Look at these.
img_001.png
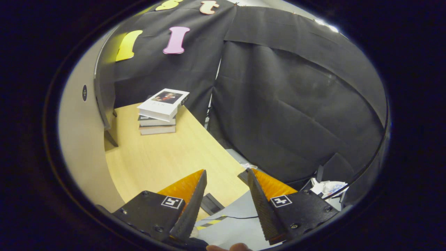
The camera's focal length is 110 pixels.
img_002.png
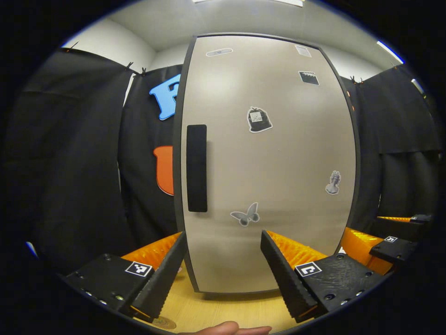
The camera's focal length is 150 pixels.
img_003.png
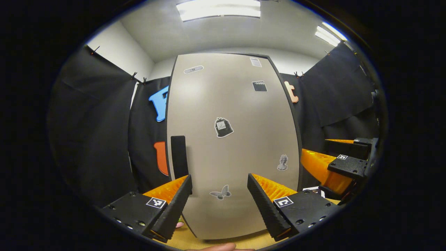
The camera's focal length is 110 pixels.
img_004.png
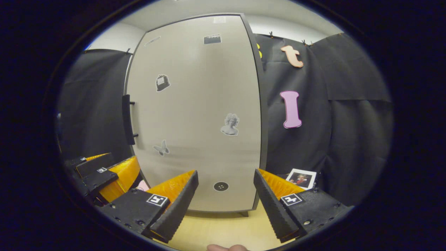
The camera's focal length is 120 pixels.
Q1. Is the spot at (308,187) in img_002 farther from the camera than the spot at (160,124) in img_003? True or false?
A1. False.

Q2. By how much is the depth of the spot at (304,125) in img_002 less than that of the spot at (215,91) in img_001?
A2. 34.2 inches.

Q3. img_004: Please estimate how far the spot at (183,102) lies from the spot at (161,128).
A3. 3.5 inches.

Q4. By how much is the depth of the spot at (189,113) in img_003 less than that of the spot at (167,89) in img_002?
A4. 19.2 inches.

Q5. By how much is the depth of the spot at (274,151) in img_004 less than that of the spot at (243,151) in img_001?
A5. 17.5 inches.

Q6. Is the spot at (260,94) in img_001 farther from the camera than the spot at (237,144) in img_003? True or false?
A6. True.

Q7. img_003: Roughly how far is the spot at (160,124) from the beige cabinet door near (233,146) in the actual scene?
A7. 27.2 inches.

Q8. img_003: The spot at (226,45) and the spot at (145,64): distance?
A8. 54.6 inches.

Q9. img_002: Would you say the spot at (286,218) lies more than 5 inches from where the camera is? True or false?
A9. True.

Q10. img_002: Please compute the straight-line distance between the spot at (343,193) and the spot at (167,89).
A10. 38.4 inches.

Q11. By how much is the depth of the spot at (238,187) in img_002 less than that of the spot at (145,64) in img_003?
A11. 37.7 inches.

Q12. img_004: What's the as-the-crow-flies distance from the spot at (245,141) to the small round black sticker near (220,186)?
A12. 6.2 inches.

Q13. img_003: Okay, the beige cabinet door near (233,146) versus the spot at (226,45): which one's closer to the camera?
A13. The beige cabinet door near (233,146).

